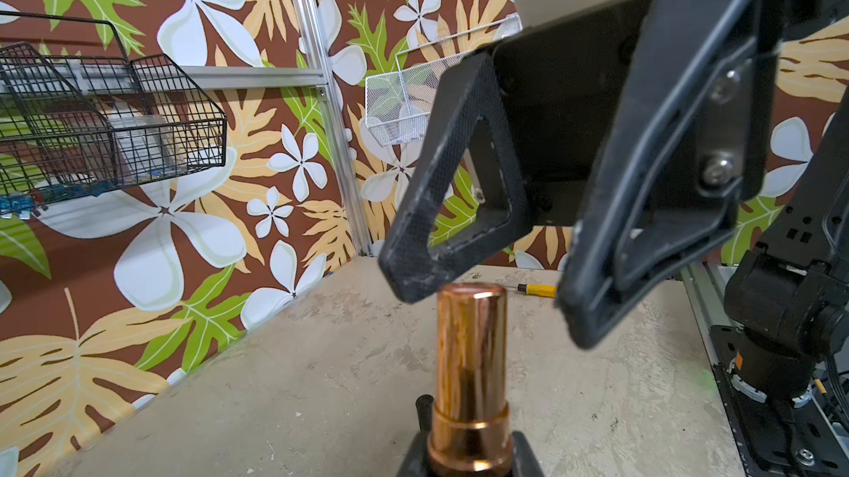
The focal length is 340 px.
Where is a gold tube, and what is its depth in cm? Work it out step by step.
Position in the image: (470, 442)
Endpoints: (437, 383), (505, 383)
Span in pixels = 505 - 437 = 68 px
Actual span ≈ 1.5 cm
Distance from the camera = focal length · actual span / span in pixels = 340 · 1.5 / 68 = 7.5 cm
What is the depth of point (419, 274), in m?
0.093
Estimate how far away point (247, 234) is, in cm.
63.8
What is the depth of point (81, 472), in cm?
38.6
